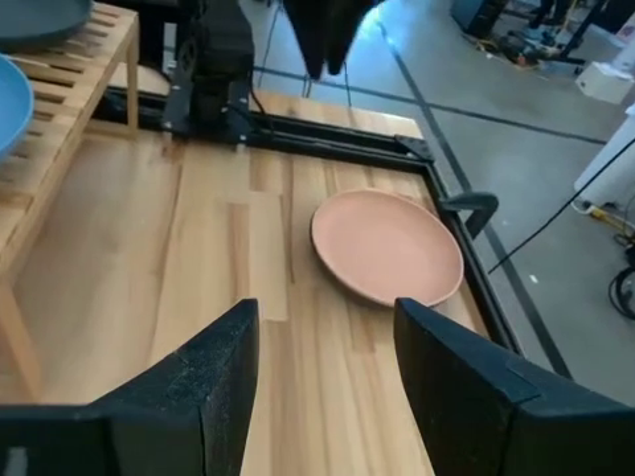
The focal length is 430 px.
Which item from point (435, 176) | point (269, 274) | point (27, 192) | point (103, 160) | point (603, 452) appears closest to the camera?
point (603, 452)

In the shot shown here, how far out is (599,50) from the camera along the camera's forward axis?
4.37m

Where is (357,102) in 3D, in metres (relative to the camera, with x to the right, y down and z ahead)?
(0.250, -0.851, 2.721)

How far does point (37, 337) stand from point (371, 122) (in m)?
0.63

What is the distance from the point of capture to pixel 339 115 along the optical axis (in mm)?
787

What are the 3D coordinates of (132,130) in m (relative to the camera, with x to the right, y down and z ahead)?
(-0.259, -0.151, 0.586)

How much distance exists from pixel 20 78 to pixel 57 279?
209 millimetres

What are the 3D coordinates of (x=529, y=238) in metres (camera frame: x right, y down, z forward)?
(1.020, 0.004, 2.125)

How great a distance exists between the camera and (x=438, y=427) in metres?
0.08

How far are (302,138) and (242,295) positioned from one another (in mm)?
319

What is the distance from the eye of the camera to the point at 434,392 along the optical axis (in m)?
0.09

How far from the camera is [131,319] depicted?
0.41m

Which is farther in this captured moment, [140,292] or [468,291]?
[468,291]

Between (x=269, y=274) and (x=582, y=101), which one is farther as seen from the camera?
(x=582, y=101)

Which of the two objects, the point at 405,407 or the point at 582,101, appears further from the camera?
the point at 582,101

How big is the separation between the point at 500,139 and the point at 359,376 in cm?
284.8

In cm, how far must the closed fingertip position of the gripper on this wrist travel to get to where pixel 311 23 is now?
31.3

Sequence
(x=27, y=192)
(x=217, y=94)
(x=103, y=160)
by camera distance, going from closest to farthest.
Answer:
(x=27, y=192), (x=103, y=160), (x=217, y=94)

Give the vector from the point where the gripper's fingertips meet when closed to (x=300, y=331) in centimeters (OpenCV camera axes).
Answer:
(-2.2, 8.0, 34.7)

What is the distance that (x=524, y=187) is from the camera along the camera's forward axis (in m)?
2.57

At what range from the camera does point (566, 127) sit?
338.5 cm

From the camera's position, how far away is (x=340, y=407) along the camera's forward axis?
0.41 meters

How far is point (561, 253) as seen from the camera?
2.23 m

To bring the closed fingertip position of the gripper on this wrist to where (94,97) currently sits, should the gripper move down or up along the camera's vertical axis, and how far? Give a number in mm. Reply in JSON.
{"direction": "up", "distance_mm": 144}

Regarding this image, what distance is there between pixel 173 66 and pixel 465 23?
433.6 cm

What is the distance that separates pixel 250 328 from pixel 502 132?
128.43 inches

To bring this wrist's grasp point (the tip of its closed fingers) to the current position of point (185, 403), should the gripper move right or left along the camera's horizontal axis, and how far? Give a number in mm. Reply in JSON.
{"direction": "left", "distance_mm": 21}
